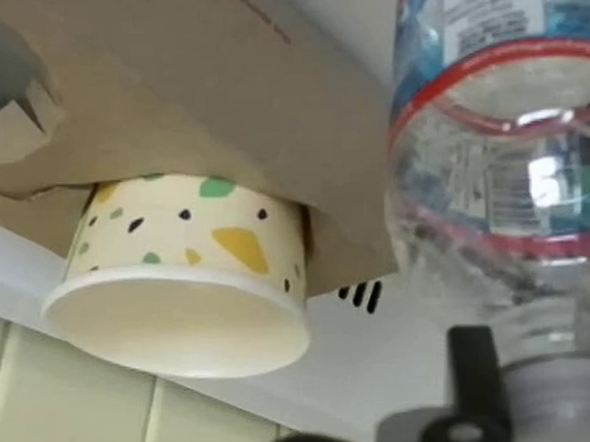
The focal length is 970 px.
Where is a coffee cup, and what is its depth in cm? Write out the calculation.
Pixel: (193, 236)
Edges: (62, 276), (306, 276)
Apparent size = 306 - 62 = 244 px
True size ≈ 7.8 cm
Depth = focal length × true size / apparent size = 970 × 7.8 / 244 = 31.0 cm
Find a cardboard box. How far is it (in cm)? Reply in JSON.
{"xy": [93, 65], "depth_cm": 26.7}
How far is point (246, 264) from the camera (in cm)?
30.6
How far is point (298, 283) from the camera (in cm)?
32.6
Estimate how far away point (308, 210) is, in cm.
34.5
